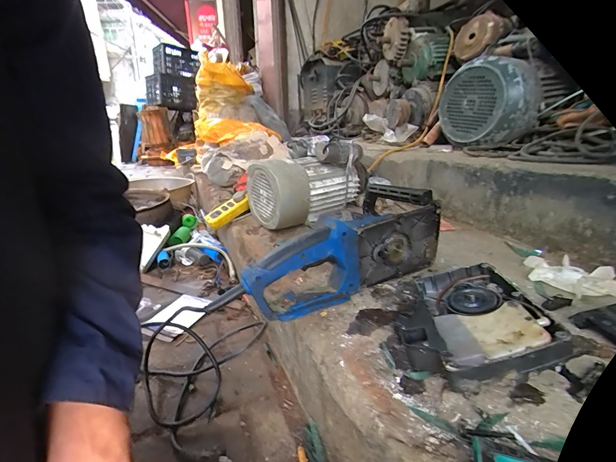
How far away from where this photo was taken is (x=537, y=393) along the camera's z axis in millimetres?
325

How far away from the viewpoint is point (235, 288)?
0.44m

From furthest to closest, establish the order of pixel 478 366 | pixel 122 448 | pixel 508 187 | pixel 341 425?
pixel 508 187
pixel 341 425
pixel 478 366
pixel 122 448

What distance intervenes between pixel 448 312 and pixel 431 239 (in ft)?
0.73

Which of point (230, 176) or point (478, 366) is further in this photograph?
point (230, 176)

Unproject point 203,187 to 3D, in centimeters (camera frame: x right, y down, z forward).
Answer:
(-52.9, -21.9, 159.6)

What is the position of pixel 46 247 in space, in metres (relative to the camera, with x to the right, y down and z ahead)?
(-0.178, 0.011, 0.214)

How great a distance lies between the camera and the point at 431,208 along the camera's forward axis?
23.05 inches

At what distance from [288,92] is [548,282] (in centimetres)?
210.2

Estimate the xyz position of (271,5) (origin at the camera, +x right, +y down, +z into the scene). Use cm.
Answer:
(-24.8, -153.3, 213.5)

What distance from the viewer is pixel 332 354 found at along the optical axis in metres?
0.42

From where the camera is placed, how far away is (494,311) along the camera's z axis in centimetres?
36.7

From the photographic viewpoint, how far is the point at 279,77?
2229mm

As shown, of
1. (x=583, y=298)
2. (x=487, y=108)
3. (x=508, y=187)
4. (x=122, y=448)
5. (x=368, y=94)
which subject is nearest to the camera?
(x=122, y=448)

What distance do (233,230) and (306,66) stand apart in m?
1.65

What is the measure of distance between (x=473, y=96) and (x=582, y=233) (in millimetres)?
513

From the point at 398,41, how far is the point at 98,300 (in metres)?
1.54

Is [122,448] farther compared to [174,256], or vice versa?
[174,256]

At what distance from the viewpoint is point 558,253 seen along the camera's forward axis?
0.62 metres

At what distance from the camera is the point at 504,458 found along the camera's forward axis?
24.3cm

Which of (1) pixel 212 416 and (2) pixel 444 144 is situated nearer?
(1) pixel 212 416

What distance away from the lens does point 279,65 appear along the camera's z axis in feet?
7.24

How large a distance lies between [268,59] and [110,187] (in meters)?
2.47
